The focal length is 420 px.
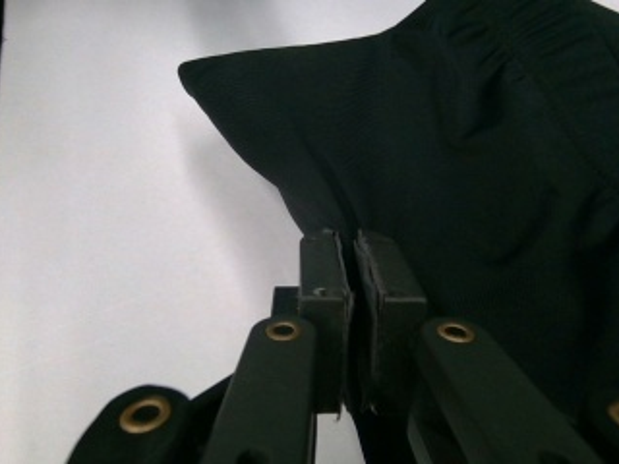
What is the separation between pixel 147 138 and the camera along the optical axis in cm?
19.2

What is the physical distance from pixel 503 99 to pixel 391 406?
0.416 feet

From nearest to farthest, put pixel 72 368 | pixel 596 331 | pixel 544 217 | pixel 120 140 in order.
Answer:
pixel 596 331
pixel 544 217
pixel 72 368
pixel 120 140

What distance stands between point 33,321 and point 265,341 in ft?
0.443

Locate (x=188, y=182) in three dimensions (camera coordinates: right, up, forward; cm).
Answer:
(-5.1, 2.1, 17.7)

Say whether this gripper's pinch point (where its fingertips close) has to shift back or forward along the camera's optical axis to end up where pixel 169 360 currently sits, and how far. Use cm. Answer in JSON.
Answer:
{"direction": "forward", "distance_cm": 3.0}

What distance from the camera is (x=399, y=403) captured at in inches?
2.97

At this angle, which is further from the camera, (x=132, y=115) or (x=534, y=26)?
(x=132, y=115)

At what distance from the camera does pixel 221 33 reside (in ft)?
0.726

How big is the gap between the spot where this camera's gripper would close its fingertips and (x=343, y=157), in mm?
44

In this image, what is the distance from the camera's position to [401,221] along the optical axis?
0.426ft

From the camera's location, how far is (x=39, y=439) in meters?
0.134

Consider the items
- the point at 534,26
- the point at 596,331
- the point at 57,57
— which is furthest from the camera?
the point at 57,57

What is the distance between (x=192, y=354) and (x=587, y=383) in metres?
0.113

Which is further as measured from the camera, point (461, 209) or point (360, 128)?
point (360, 128)

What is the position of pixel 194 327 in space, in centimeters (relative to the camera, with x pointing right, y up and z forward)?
(-4.0, -3.3, 14.7)

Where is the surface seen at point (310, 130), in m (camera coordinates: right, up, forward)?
(0.000, 0.036, 0.150)

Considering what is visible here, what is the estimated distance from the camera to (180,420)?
49mm

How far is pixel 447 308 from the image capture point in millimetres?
113

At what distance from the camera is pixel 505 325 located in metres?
0.106

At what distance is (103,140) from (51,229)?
48mm

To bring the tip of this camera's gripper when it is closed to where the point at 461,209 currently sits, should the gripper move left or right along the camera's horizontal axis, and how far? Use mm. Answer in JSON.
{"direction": "right", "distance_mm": 40}

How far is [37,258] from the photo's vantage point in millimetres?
167

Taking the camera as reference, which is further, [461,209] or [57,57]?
[57,57]

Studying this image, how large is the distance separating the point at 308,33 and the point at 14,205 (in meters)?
0.160

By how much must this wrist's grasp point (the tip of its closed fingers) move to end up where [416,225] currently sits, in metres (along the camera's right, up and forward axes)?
(0.026, 0.009, 0.016)

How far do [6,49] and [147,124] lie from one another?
11.8 cm
